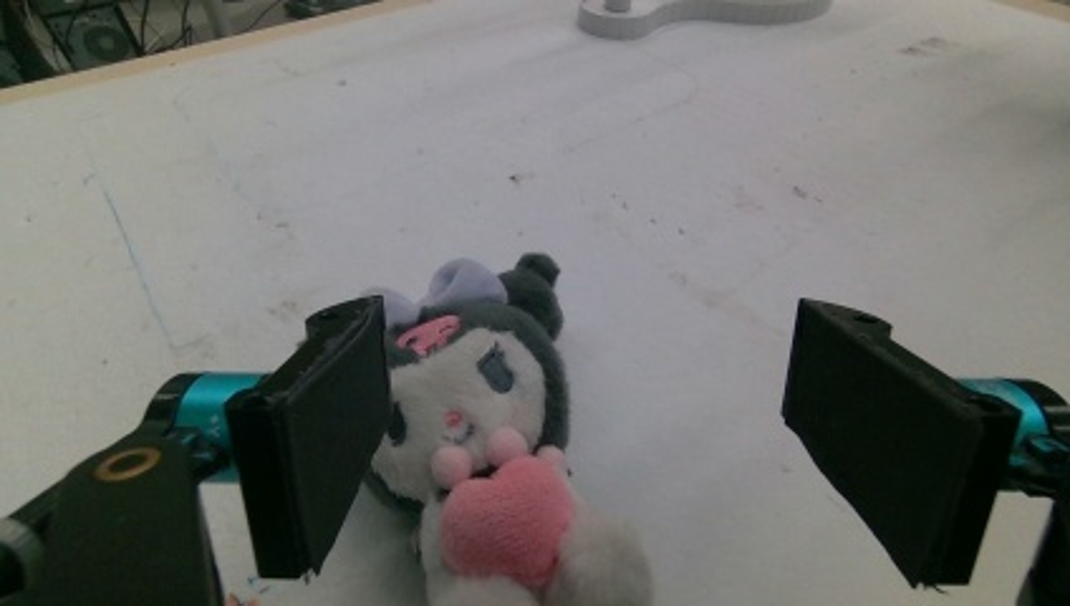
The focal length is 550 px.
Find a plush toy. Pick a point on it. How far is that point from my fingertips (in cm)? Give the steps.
Where the fingertips would meet: at (585, 333), depth ≈ 11.2 cm
Plush toy: at (521, 549), depth ≈ 10.9 cm
Forward = object depth - fingertip depth = 10.9 - 11.2 = -0.3 cm
Right of the fingertips ≈ -1.3 cm
Down from the fingertips ≈ 4.3 cm
Straight-line distance = √(forward² + right² + down²) = √((-0.3)² + (-1.3)² + 4.3²) = 4.5 cm
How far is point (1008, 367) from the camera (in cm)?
20.4
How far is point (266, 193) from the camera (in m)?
0.27
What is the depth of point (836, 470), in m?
0.09
